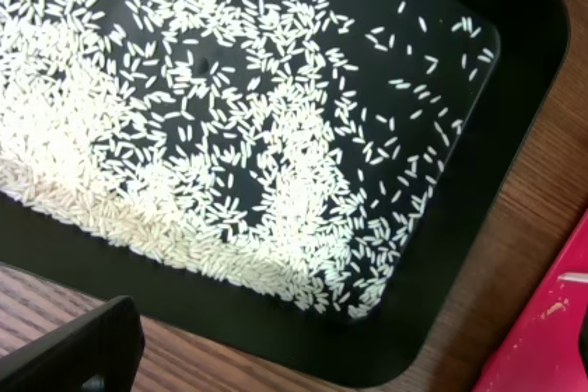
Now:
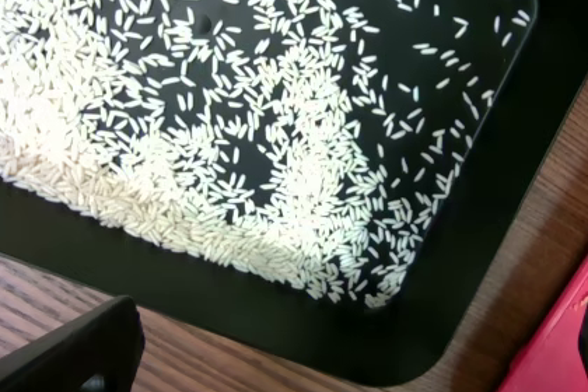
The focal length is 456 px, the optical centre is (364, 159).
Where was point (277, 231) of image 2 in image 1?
[268, 248]
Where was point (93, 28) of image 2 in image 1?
[104, 70]
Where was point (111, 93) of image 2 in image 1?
[119, 126]
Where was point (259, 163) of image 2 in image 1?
[251, 187]
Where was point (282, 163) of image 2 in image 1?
[271, 187]
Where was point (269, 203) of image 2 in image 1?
[260, 223]
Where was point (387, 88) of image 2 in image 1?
[365, 119]
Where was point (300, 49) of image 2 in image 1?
[287, 86]
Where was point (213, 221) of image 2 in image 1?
[210, 240]
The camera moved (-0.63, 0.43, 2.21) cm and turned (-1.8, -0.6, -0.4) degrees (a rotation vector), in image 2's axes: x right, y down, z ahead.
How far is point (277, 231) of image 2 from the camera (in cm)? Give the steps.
Same point in image 1: (268, 248)
Lens distortion: small
Without the rotation = (268, 248) rotated by (1.8, 0.6, 0.4) degrees = (273, 232)
Shift in x = 273 - 277 = -4 px, too small to triangulate
Estimated depth ≈ 19.1 cm
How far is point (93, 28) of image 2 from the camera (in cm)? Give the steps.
Same point in image 1: (104, 70)
Lens distortion: small
Without the rotation = (104, 70) rotated by (1.8, 0.6, 0.4) degrees = (109, 54)
Shift in y = 54 - 28 = 26 px
Pixels from centre = 54 - 159 = -105 px
Depth = (focal length * move down - pixels from centre * move ahead) / shift = (456 * 0.43 - (-105) * 2.21) / 26 = (196.08 - (-232.05)) / 26 = 428.13 / 26 = 16.5 cm
